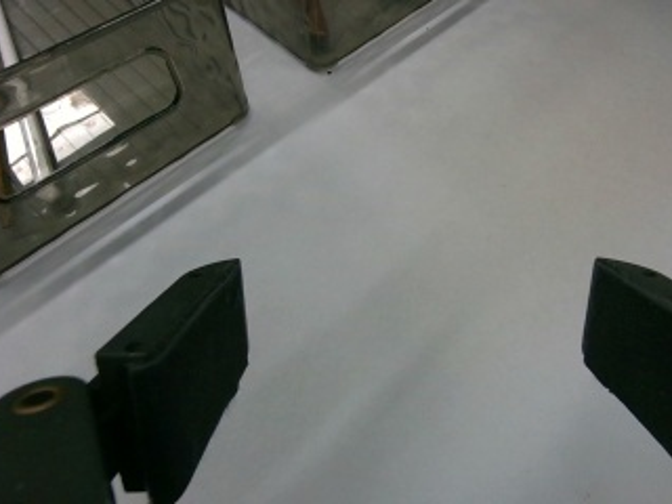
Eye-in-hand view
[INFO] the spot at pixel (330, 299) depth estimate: 198 mm
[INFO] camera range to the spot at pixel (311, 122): 244 mm
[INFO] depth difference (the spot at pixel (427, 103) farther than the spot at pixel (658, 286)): 169 mm
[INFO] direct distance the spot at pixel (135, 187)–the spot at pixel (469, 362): 174 mm
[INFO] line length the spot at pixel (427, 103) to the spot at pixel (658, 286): 190 mm
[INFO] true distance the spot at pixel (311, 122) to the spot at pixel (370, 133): 32 mm
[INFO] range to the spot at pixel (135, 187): 228 mm
